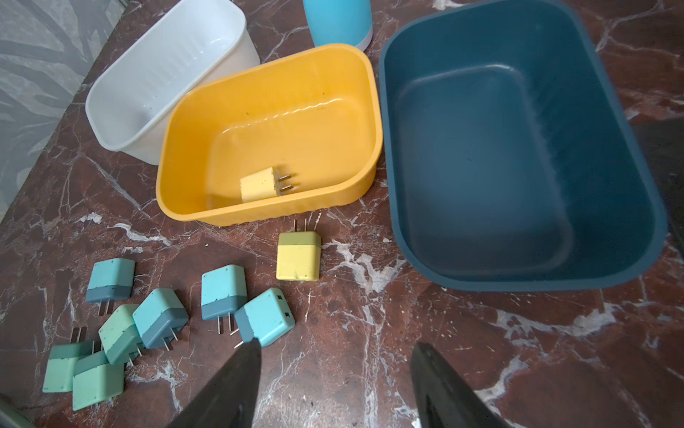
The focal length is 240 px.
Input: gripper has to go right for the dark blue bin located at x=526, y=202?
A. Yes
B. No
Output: A
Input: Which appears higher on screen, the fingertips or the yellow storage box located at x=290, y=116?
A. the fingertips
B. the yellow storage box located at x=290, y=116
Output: B
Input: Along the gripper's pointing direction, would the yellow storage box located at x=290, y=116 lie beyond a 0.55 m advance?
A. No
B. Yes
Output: A
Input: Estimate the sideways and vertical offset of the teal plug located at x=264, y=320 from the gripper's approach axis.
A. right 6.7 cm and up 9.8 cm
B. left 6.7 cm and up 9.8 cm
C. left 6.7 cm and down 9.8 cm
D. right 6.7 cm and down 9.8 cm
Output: C
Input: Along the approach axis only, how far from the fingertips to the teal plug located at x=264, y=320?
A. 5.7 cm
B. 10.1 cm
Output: B
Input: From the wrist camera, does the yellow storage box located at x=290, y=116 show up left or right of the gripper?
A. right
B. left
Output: B
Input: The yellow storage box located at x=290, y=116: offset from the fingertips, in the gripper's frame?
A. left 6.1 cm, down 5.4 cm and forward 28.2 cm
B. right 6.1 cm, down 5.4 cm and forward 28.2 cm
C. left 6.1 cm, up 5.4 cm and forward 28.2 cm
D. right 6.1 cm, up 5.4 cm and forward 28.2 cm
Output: C
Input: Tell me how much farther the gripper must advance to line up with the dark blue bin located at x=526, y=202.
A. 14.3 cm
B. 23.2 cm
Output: A
